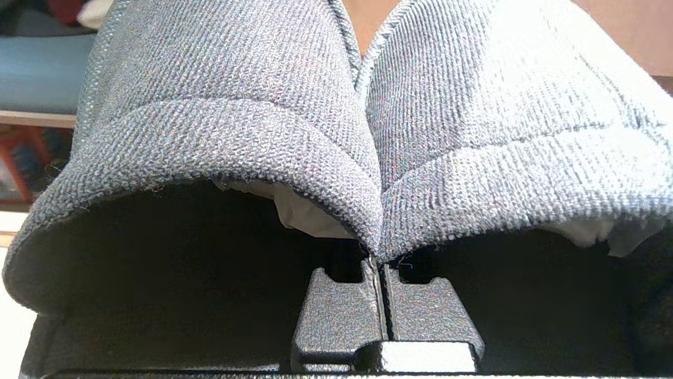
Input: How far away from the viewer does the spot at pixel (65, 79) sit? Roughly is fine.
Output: The camera is 70 centimetres from the spot at pixel (65, 79).
